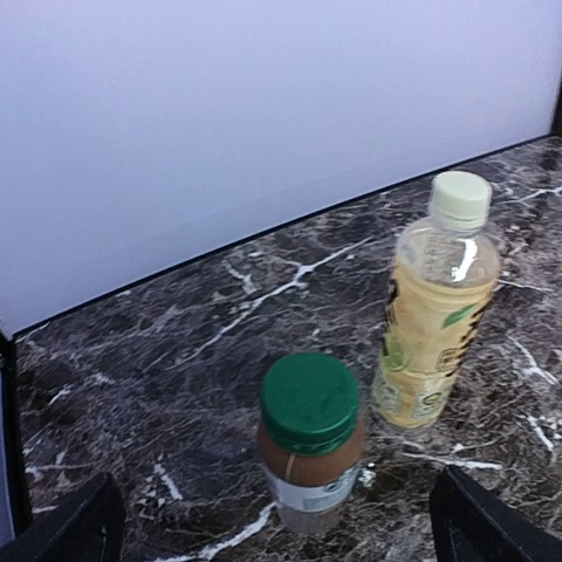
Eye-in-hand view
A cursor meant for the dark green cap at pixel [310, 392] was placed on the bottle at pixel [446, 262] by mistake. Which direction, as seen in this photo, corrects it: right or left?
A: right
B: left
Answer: B
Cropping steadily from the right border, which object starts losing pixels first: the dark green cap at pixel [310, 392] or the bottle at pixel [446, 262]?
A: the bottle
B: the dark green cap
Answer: A
